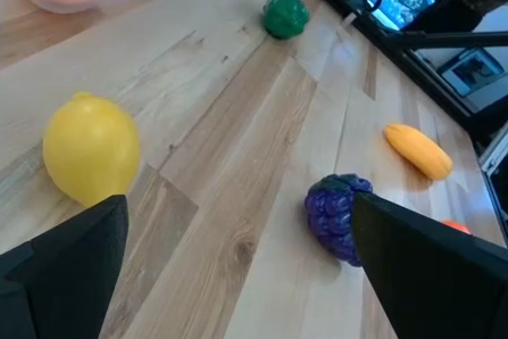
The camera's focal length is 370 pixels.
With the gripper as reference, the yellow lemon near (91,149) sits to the left.
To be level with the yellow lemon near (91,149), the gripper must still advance 46 mm.
